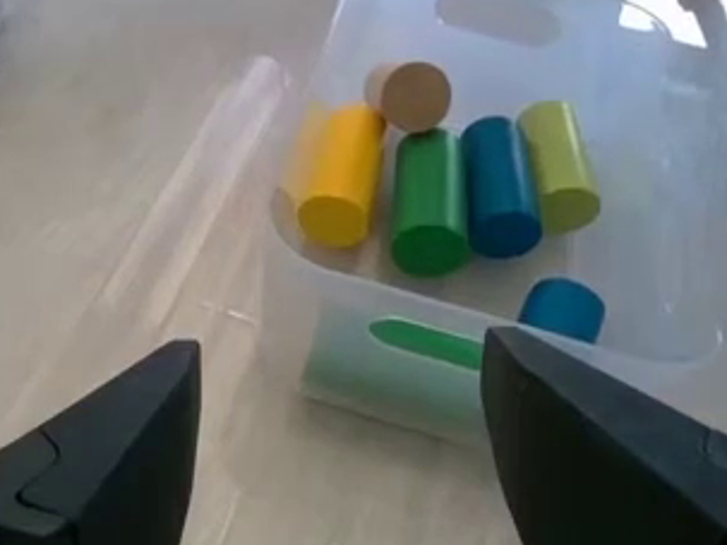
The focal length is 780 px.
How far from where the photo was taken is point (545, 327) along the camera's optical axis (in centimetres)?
29.2

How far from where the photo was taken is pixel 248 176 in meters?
0.351

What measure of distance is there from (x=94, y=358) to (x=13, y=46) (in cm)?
19.2

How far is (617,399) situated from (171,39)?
36.5cm

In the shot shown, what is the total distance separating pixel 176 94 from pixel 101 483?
33.8cm

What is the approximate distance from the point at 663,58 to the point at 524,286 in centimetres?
22.1

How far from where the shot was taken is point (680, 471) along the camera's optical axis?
71mm

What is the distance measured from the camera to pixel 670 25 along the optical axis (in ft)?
1.675

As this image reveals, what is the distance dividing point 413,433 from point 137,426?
0.225 metres

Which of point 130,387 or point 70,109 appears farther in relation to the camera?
point 70,109

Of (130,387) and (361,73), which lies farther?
(361,73)

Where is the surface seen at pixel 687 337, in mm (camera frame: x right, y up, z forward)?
(132, -26, 349)

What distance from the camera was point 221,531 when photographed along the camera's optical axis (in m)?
0.250

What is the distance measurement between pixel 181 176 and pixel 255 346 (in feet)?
0.308

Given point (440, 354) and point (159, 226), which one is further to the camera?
point (159, 226)

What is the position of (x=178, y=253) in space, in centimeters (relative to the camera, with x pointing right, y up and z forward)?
(-7.7, 0.8, 31.4)

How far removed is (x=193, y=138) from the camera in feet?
1.175

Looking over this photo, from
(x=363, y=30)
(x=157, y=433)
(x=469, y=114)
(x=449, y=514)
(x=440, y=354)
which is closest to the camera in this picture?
(x=157, y=433)

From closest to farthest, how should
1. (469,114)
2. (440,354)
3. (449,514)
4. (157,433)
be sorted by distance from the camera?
(157,433)
(440,354)
(449,514)
(469,114)

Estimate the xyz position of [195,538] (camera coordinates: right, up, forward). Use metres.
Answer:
(-0.054, -0.085, 0.247)

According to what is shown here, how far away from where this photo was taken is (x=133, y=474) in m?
0.069

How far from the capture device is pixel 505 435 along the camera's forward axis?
0.102 meters

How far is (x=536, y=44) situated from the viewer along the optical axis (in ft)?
1.187
